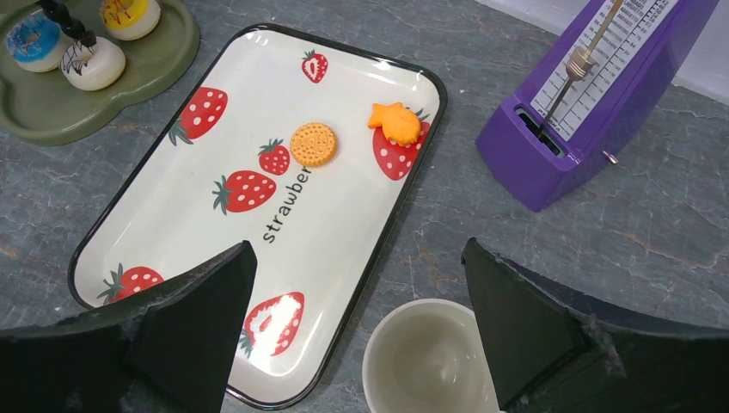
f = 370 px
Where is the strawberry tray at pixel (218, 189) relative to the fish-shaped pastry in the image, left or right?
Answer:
left
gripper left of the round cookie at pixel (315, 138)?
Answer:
no
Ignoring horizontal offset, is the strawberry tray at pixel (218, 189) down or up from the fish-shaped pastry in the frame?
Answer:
down
